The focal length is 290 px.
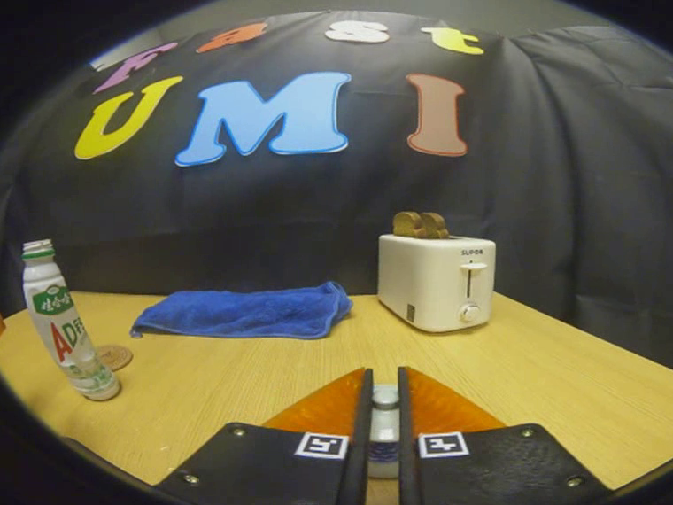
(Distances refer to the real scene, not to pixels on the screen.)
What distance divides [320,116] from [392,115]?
0.593ft

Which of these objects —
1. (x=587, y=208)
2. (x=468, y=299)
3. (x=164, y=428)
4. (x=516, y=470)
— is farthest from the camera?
(x=587, y=208)

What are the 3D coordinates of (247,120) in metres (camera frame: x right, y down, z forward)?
(-0.237, -0.400, 0.675)

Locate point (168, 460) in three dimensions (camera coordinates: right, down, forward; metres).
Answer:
(-0.137, 0.170, 0.136)

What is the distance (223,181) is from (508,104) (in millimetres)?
848

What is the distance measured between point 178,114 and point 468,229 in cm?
90.5

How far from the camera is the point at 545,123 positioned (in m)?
0.610

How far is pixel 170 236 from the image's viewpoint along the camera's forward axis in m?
0.652

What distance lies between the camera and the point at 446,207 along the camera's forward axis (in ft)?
2.055

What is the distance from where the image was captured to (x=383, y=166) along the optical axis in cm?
64.3

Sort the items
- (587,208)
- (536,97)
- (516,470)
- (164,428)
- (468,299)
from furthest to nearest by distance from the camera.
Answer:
(536,97), (587,208), (468,299), (164,428), (516,470)

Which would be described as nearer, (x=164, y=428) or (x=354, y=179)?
(x=164, y=428)

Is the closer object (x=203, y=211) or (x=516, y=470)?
(x=516, y=470)

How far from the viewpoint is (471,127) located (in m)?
0.654

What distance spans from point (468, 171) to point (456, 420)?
694 mm

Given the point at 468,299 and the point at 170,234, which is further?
the point at 170,234

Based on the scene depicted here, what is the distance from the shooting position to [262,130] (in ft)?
2.180

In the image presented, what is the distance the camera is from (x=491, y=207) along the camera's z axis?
613 millimetres

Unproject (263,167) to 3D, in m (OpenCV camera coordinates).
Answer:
(-0.173, -0.234, 0.653)

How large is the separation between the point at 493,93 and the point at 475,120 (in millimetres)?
198

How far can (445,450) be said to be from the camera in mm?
57

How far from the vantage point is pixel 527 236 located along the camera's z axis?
23.11 inches

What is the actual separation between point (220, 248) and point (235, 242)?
43 mm
